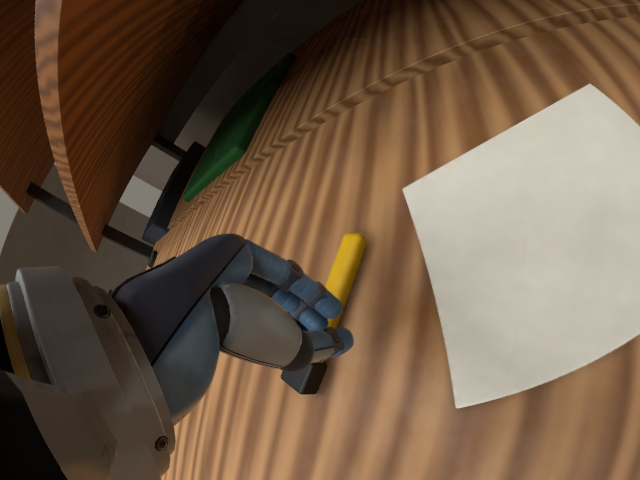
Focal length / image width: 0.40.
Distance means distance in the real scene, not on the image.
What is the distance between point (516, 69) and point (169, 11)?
604mm

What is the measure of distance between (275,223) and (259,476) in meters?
0.319

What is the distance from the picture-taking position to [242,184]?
0.536 metres

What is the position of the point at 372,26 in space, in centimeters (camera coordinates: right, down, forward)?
(13.4, -54.4, 49.3)

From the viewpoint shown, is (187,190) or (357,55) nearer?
(357,55)

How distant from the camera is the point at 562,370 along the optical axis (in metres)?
0.082

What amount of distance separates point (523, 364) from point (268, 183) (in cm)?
42.6

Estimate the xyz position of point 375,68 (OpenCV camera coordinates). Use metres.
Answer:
(0.096, -0.296, 0.372)

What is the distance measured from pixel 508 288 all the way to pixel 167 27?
0.740 metres

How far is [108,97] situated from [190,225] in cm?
47.0

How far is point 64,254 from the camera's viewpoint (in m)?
4.490

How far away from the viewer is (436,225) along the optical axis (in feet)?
0.593

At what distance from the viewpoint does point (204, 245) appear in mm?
96

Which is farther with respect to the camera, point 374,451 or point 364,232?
point 364,232

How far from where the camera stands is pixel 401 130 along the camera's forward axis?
25.6 cm

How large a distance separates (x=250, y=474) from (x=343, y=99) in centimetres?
54.7

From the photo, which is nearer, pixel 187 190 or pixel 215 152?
pixel 215 152

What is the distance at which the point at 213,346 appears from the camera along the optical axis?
0.214 ft

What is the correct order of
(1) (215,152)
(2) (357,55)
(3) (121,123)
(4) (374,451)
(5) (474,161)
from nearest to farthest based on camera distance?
1. (4) (374,451)
2. (5) (474,161)
3. (2) (357,55)
4. (3) (121,123)
5. (1) (215,152)

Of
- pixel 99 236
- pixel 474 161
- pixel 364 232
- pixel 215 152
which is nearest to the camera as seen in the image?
pixel 474 161

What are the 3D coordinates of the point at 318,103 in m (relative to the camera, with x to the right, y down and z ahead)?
(-0.003, -0.269, 0.461)

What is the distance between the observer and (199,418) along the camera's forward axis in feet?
0.972

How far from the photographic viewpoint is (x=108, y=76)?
11.45 inches
